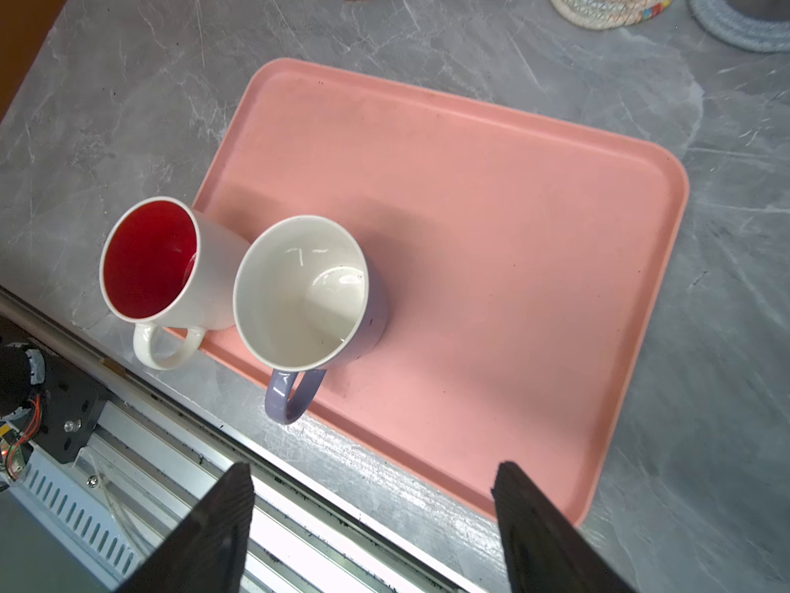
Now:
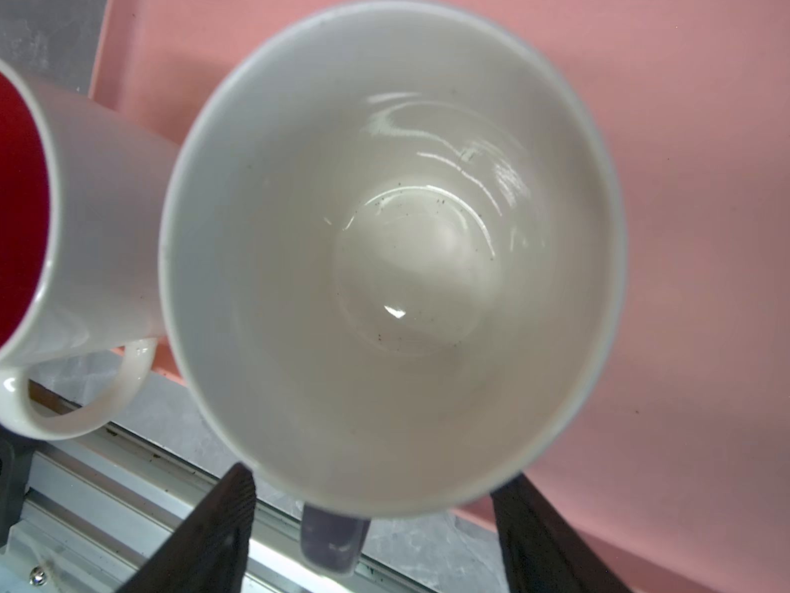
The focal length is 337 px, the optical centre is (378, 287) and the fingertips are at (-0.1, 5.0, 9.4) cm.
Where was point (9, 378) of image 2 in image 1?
[146, 331]
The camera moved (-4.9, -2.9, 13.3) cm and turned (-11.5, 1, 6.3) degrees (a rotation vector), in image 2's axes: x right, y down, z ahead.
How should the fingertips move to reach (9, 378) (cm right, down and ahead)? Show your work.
Same point in image 1: (146, 331)
Lens distortion: small
With the camera's turn undone = (146, 331) rotated by (11.5, -1, -6.3) degrees = (143, 289)
Disparity in x = 143 - 9 = 134 px
Pixels from centre = 143 - 378 = -235 px
Depth = (focal length × move right - pixels from centre × move ahead) / disparity = (337 × (-4.9) - (-235) × 13.3) / 134 = (-1651.3 - (-3125.5)) / 134 = 1474.2 / 134 = 11.0 cm
Right of the camera ≈ -12.1 cm
Down from the camera ≈ 2.8 cm
From the fingertips = (right, down, depth) - fingertips = (-12.1, 2.8, 11.0) - (-0.1, 5.0, 9.4) = (-12.0, -2.2, 1.6) cm
Between the fingers? no
